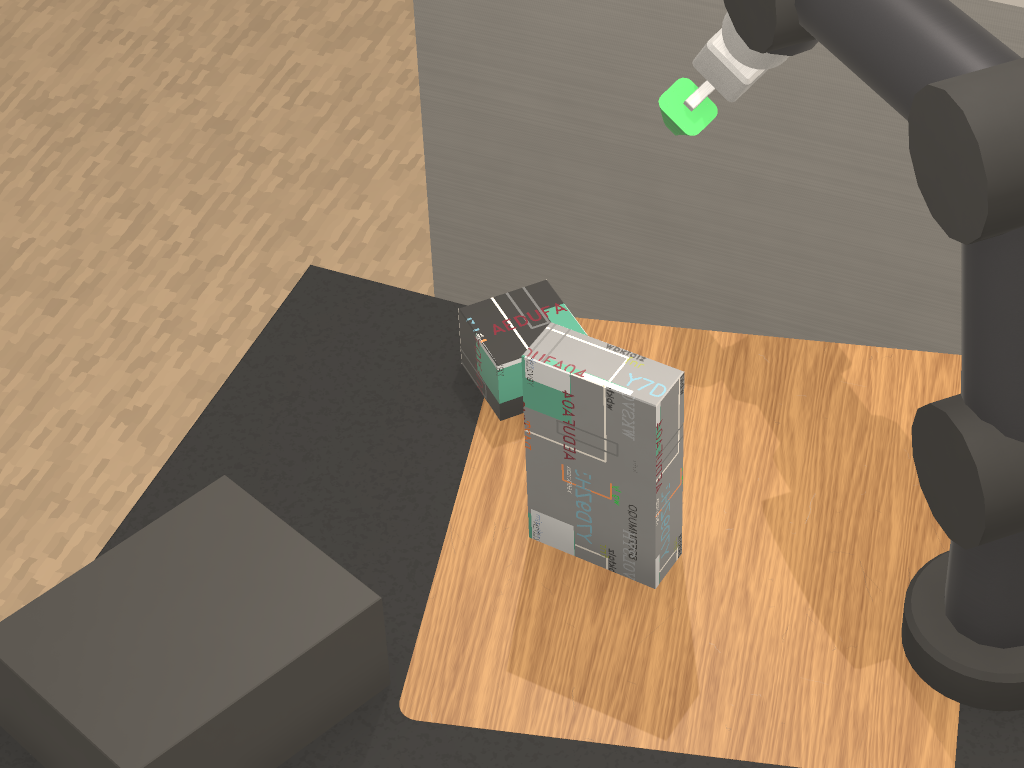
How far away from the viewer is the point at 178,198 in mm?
3460

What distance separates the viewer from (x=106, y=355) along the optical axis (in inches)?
127.57

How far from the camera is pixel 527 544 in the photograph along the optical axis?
5.786 feet

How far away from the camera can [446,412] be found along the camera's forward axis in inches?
73.22

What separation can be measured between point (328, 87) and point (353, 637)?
6.852 feet

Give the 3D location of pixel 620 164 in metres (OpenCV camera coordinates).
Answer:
(0.086, -0.174, 2.094)

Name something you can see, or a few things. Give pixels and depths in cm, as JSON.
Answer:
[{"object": "box", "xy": [604, 453], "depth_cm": 167.0}]

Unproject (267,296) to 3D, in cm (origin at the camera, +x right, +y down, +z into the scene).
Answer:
(-30.7, -11.0, 331.1)

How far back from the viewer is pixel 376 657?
5.416 feet

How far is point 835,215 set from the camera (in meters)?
2.04

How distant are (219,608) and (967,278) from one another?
49.7 centimetres

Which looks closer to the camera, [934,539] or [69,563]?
[934,539]

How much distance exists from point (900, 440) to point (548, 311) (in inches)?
10.27

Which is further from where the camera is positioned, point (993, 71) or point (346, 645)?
point (346, 645)

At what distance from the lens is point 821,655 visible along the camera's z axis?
1684 mm

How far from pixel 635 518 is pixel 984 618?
23.1cm

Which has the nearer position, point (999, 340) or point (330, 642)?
point (999, 340)

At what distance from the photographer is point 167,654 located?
1.59 m
